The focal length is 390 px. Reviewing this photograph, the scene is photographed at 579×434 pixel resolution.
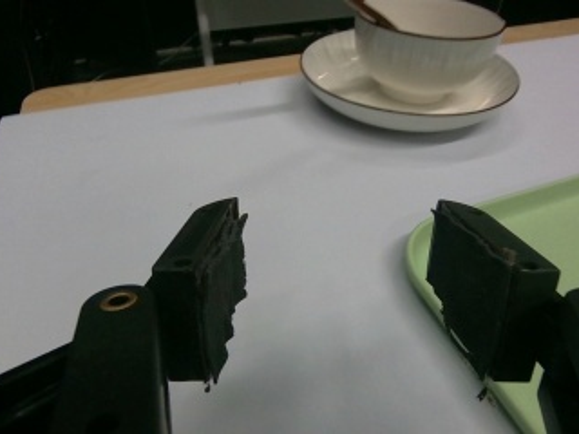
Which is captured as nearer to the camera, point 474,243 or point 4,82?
point 474,243

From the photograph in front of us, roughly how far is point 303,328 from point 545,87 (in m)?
0.357

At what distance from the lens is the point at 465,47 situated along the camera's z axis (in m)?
0.266

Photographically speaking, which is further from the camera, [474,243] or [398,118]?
[398,118]

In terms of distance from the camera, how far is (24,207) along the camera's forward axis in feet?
0.813

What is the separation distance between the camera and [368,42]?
0.295m

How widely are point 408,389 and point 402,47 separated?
0.738 feet

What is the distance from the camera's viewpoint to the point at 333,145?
29.8cm

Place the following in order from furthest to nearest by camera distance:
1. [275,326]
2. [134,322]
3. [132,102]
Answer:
1. [132,102]
2. [275,326]
3. [134,322]

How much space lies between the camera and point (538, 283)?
7.1 cm

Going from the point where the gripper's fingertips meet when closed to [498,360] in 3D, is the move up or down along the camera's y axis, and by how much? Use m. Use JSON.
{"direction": "down", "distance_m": 0.021}

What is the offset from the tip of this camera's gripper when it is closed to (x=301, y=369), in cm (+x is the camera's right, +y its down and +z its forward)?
(-0.8, 5.9, 5.7)

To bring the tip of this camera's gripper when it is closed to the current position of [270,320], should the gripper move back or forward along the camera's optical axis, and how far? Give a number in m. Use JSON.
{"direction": "forward", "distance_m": 0.074}

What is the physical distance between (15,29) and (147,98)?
3.756ft

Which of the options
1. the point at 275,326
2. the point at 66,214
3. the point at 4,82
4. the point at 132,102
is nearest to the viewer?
the point at 275,326

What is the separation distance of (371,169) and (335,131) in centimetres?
5.5

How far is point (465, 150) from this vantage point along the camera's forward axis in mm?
293

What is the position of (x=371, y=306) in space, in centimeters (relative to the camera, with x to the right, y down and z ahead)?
(4.1, 4.4, 19.3)

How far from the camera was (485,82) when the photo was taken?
332mm

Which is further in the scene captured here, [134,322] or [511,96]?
[511,96]

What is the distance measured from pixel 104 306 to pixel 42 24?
6.461ft

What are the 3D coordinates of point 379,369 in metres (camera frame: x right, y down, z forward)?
(0.039, 0.066, 0.169)

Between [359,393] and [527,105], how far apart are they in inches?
12.35

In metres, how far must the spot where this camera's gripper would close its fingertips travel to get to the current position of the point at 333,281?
0.095

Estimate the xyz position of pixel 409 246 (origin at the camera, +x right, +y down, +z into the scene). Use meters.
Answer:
(0.062, 0.015, 0.201)

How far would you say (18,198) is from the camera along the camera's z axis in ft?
0.835

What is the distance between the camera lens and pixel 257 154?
28.9cm
